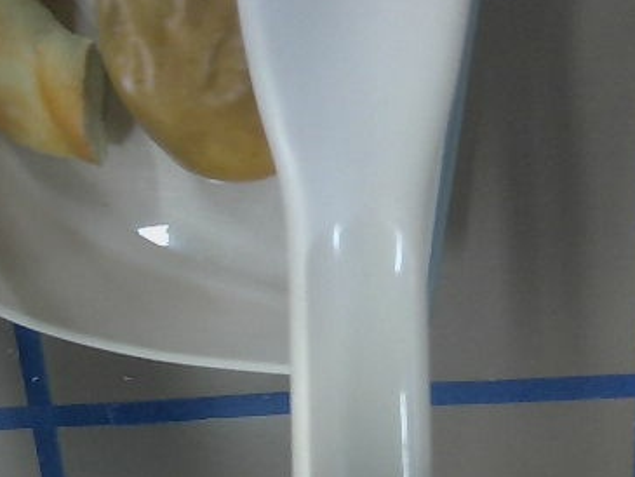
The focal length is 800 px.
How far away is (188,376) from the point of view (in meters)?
0.32

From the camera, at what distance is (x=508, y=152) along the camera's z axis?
0.29 metres

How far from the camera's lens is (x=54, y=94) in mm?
262

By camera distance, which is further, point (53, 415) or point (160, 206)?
point (53, 415)

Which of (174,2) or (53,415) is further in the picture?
(53,415)

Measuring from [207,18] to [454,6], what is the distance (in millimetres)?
136

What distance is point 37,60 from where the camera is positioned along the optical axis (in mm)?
261

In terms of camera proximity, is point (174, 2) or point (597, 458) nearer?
point (174, 2)

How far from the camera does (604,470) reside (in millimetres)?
317

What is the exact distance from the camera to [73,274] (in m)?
0.29

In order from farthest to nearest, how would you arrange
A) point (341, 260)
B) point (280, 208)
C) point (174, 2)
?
point (280, 208), point (174, 2), point (341, 260)

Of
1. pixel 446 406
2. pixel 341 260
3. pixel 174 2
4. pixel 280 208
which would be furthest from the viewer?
pixel 446 406

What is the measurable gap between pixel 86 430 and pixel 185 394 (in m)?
0.05

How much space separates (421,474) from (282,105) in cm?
5.6

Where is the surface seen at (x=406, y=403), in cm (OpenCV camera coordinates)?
(1.2, 2.3, 11.1)

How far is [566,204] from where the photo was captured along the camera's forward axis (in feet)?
0.96

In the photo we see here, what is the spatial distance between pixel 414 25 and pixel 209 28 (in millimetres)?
137

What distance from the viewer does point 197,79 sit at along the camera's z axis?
0.24 metres

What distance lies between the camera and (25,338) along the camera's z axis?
0.32m

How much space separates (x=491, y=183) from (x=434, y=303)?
0.05 meters

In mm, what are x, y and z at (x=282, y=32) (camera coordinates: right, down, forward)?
(-5, -29, 114)

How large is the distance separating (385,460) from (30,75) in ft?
0.66

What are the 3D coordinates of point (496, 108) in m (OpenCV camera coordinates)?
(0.063, -0.045, 0.286)
